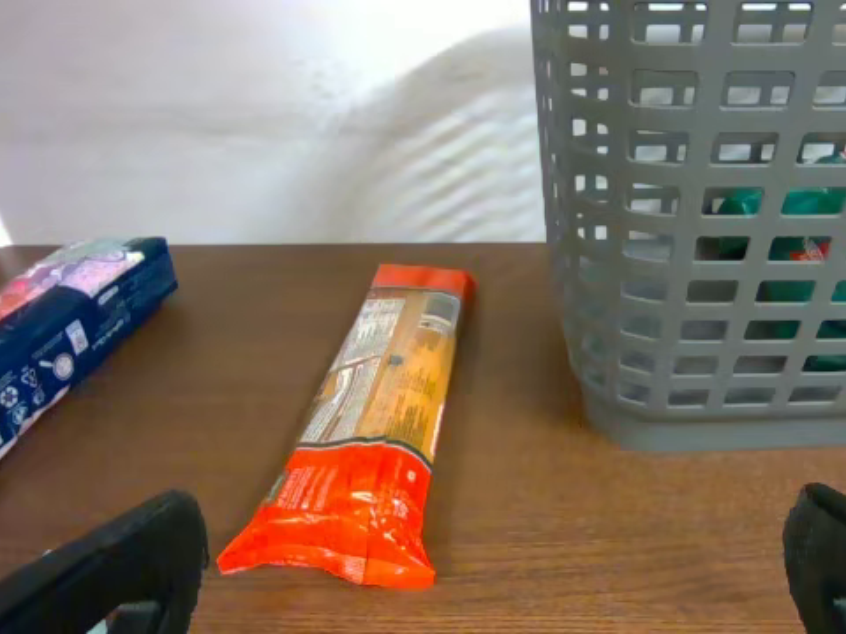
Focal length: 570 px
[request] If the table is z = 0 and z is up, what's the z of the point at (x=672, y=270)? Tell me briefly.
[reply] It's 13.6cm up.
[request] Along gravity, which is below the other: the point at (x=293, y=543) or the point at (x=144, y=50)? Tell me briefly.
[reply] It's the point at (x=293, y=543).
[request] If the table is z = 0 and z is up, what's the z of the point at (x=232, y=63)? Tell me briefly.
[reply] It's 18.2cm up.
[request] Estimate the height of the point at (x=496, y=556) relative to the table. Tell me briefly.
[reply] Its height is 0.0cm.
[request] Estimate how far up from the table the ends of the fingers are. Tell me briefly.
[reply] The tips are 16.9cm up.
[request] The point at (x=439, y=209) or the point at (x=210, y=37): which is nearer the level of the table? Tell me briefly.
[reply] The point at (x=439, y=209) is lower.
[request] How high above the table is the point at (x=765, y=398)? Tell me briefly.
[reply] Its height is 4.7cm.
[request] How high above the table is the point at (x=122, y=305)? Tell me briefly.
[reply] It's 3.2cm up.
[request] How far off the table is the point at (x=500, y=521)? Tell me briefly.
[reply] Its height is 0.0cm.
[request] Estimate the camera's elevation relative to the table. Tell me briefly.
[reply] The camera is at 24.7cm.
